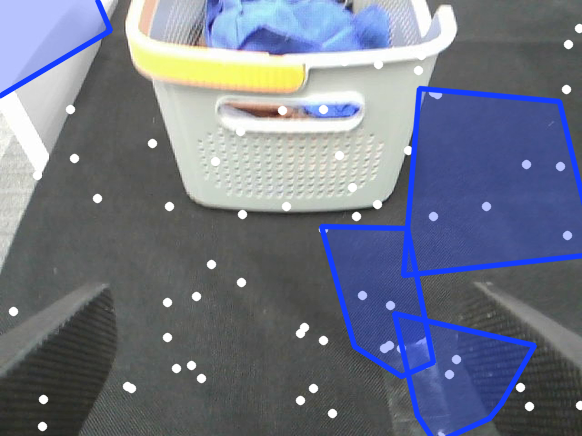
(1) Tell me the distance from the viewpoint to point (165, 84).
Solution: 39.1 cm
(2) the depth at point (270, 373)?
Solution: 40.8 cm
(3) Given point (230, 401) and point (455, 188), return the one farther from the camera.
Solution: Point (455, 188)
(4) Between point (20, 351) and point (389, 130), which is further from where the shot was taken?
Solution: Point (389, 130)
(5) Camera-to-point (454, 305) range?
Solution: 45.1 cm
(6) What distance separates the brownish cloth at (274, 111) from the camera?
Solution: 42.9 cm
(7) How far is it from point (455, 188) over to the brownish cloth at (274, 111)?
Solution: 21.2 cm
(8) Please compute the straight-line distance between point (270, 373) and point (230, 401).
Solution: 3.5 cm
